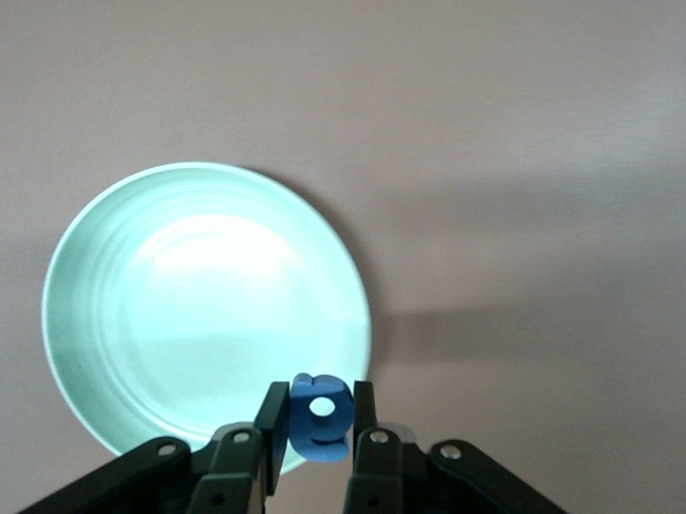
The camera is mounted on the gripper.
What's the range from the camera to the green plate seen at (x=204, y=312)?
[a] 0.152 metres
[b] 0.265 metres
[b]
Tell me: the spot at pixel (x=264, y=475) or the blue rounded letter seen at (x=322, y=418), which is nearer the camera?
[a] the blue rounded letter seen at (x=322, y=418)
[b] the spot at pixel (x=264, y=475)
[b]
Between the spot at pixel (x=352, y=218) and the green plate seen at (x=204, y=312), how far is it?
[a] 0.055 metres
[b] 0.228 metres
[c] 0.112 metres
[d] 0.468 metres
[c]
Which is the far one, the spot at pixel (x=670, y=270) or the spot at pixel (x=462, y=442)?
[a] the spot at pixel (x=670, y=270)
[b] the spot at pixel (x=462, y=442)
[a]
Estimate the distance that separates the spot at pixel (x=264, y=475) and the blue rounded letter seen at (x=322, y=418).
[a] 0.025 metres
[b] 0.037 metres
[b]
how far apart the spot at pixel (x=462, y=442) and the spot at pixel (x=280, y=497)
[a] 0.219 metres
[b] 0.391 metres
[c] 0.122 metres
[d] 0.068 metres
[a]
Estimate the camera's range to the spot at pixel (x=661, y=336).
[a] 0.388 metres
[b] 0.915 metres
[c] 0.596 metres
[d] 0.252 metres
[d]
